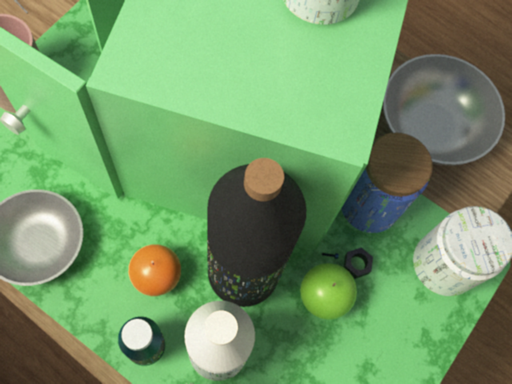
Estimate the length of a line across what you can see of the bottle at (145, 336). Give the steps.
Physical size ≈ 4.4 cm
Edge pixels: (126, 356), (157, 325)
Apparent size = √((157 - 126)² + (356 - 325)²) = 44 px
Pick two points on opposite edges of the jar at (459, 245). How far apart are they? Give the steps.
Physical size ≈ 7.9 cm
Edge pixels: (445, 219), (480, 283)
Apparent size = √((480 - 445)² + (283 - 219)²) = 73 px
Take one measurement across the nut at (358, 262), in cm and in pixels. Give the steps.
Physical size ≈ 3.6 cm
Edge pixels: (348, 252), (369, 273)
Apparent size = √((369 - 348)² + (273 - 252)²) = 30 px
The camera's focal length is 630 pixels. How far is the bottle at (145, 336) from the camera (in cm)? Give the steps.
Distance from the camera = focal length × physical size / apparent size = 630 × 4.4 / 44 = 63.0 cm
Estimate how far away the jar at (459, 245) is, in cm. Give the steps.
Distance from the camera = focal length × physical size / apparent size = 630 × 7.9 / 73 = 68.2 cm
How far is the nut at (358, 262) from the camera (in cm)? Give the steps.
Distance from the camera = focal length × physical size / apparent size = 630 × 3.6 / 30 = 75.6 cm
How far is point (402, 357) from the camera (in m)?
0.75
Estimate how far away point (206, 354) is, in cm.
60.1
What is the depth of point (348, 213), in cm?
78.4
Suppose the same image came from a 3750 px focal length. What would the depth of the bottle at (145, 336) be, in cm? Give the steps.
Distance from the camera = focal length × physical size / apparent size = 3750 × 4.4 / 44 = 375.0 cm
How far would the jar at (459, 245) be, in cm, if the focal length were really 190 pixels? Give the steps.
Distance from the camera = focal length × physical size / apparent size = 190 × 7.9 / 73 = 20.6 cm
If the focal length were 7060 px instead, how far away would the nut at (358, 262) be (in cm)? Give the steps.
Distance from the camera = focal length × physical size / apparent size = 7060 × 3.6 / 30 = 847.2 cm
